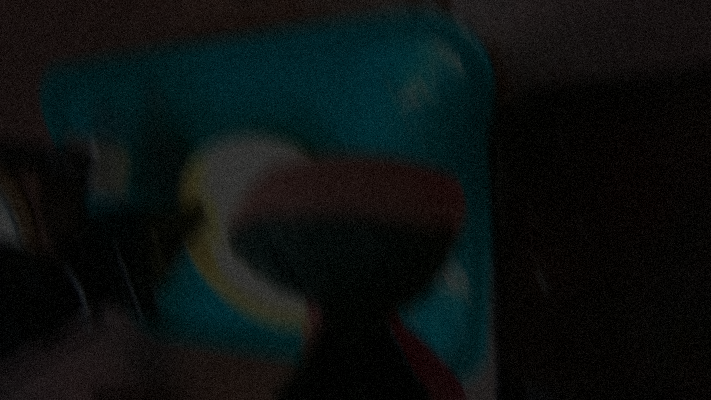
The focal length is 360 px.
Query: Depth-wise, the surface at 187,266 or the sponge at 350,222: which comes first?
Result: Should be the sponge at 350,222.
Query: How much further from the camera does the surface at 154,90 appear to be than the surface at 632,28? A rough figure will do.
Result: Approximately 115 mm.
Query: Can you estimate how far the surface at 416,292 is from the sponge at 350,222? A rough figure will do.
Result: About 22 mm.
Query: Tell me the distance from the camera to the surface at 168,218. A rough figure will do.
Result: Maybe 299 mm.
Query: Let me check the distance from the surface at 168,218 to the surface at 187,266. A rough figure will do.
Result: It's about 109 mm.
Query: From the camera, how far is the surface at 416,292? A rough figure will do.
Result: Looks like 80 mm.
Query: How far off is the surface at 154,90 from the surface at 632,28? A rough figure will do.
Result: That's roughly 355 mm.
